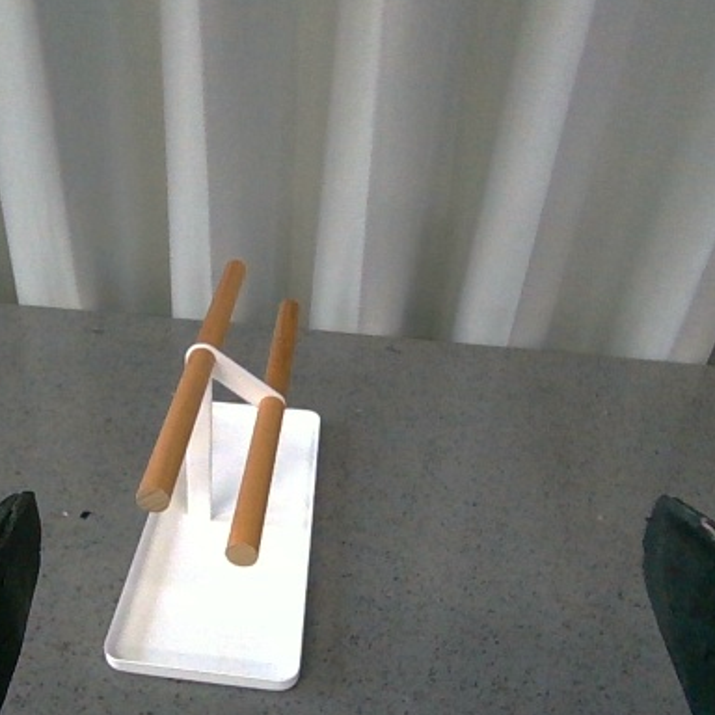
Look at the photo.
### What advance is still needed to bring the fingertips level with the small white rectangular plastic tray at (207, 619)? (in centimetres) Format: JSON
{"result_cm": 22.6}

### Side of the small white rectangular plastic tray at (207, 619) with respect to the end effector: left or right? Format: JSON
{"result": "left"}

